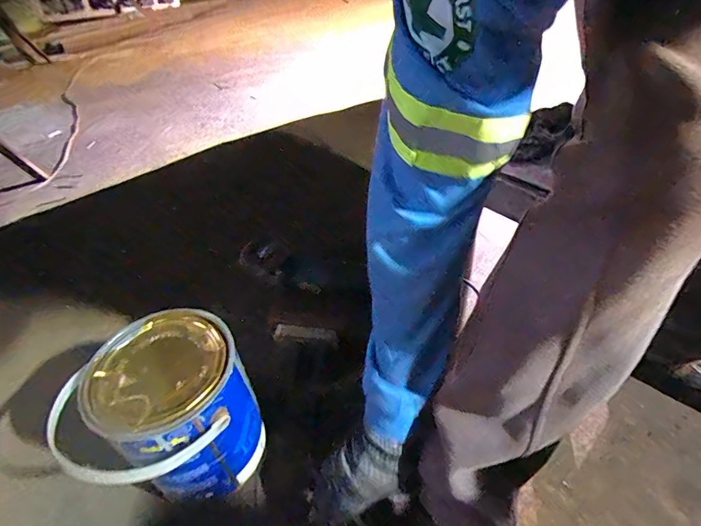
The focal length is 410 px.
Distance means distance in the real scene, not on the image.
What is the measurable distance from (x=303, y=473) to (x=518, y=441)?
0.329 metres

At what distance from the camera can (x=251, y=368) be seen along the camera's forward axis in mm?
654

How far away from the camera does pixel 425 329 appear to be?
38.2 centimetres

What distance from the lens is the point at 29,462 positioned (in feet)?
1.917

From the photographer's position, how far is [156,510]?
532 millimetres

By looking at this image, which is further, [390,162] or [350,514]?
[350,514]

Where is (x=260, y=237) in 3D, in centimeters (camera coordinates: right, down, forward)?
(-17.3, -4.9, 78.9)

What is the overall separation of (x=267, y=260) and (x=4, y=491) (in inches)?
19.55

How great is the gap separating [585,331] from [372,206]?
187mm

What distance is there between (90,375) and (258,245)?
0.378 metres

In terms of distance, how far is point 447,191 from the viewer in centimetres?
30.8

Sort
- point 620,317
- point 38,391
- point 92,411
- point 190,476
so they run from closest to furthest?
point 620,317, point 92,411, point 190,476, point 38,391

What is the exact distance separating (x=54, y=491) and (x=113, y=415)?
25.8 cm

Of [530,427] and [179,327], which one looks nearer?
[530,427]

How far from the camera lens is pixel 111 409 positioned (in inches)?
16.70

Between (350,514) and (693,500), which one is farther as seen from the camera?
(693,500)

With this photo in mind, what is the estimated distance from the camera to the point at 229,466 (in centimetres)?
51.2

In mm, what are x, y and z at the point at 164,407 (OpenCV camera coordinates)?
(-192, 149, 426)

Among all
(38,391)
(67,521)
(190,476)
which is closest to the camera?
(190,476)

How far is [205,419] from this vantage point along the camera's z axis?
43.1 centimetres

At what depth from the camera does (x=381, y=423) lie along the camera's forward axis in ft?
1.393

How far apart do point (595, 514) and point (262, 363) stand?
1.620 ft

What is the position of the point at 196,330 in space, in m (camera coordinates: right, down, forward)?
(-0.187, 0.082, 0.501)
